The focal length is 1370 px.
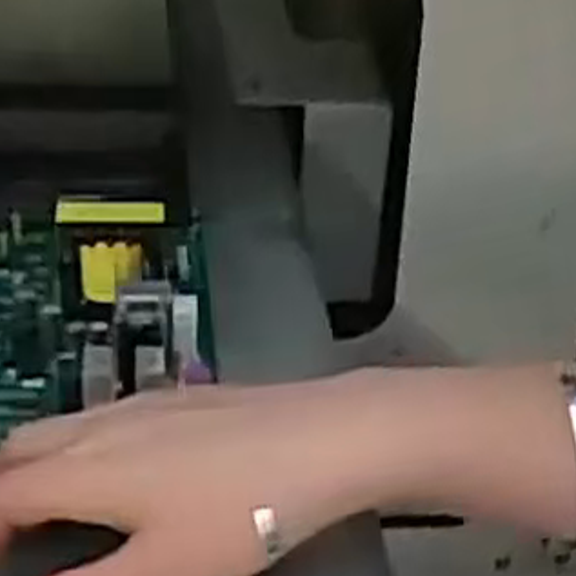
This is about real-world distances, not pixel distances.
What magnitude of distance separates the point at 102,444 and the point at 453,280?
287 millimetres

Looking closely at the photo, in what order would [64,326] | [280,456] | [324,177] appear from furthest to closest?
1. [324,177]
2. [64,326]
3. [280,456]

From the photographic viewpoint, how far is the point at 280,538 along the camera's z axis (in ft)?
1.284

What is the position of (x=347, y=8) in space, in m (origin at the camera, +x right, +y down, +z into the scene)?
(0.034, -0.158, 0.780)

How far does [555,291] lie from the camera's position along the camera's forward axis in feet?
2.211

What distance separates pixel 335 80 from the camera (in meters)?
0.861

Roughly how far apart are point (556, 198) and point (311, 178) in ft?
0.502

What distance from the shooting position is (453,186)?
64.1 cm

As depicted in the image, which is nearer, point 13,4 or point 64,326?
point 64,326

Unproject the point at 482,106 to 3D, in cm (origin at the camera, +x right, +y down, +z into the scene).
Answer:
(8.9, -8.3, 62.6)

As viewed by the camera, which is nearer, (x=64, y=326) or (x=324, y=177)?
(x=64, y=326)

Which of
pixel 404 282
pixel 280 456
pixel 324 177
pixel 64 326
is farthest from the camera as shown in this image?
pixel 324 177

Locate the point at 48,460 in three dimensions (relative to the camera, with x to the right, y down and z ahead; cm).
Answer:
(-7.4, 5.4, 42.2)

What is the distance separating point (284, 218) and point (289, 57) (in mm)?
224

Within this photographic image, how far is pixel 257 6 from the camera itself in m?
0.759

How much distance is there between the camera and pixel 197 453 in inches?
15.26

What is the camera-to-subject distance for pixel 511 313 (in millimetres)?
671

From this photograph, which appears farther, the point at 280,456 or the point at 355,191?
the point at 355,191

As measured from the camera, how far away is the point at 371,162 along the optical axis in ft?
2.476

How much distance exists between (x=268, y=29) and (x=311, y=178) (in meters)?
0.099

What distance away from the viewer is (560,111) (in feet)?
2.094

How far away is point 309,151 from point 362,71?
12.8 centimetres
